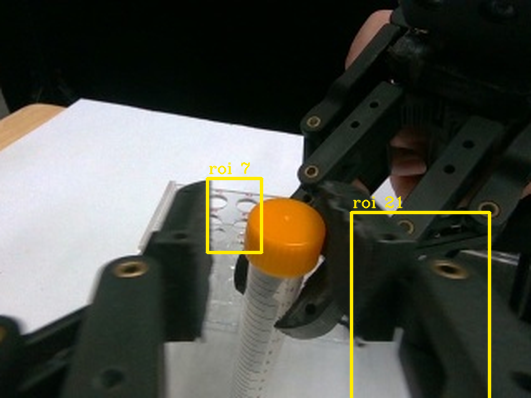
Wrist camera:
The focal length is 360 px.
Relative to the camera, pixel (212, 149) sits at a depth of 466 millimetres.
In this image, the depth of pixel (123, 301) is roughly 61 millimetres.
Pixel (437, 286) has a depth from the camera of 64 millimetres.
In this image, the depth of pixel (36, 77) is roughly 1263 millimetres.
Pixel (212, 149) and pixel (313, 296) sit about 378 millimetres from each other.
